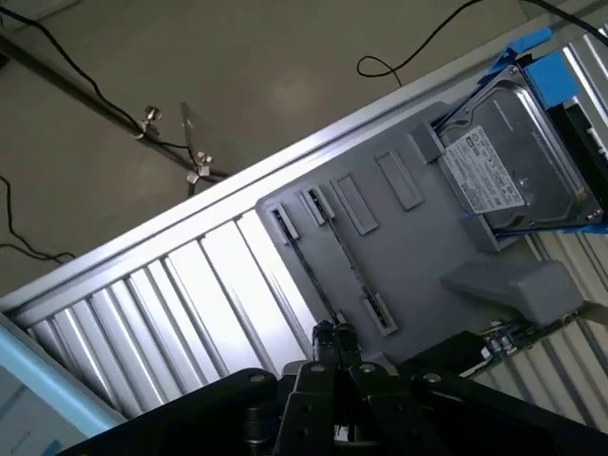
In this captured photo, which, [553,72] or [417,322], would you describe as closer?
[553,72]

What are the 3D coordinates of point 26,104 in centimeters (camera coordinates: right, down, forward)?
(-92.5, -42.5, 123.3)

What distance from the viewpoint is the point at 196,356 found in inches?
13.63

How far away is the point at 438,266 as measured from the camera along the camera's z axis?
1.115 ft

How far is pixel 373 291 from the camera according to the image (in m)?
0.337

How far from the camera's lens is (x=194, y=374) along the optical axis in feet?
1.131

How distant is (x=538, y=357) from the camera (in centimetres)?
34.6

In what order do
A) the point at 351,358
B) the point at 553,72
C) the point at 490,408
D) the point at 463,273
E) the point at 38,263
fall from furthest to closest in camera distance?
the point at 38,263, the point at 463,273, the point at 553,72, the point at 351,358, the point at 490,408

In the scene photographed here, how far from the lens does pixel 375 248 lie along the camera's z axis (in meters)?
0.341

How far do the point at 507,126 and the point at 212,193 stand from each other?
0.247 meters

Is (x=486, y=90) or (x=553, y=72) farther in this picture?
(x=486, y=90)

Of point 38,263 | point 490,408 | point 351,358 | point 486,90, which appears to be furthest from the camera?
point 38,263

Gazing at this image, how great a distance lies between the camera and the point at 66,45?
4.057 feet

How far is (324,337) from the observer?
14.2 centimetres

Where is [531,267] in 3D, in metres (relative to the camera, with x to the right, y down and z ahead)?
(0.133, 0.020, 0.217)

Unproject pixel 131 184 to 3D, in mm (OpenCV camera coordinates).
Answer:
(-561, -156, 1217)

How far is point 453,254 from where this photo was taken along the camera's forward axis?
1.119 ft

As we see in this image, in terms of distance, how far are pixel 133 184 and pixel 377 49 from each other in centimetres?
91.6

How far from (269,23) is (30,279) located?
1.147 metres

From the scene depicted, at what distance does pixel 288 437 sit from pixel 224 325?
0.944 ft

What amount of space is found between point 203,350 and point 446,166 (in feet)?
0.902

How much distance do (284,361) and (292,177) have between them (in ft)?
0.567

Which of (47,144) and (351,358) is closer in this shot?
(351,358)
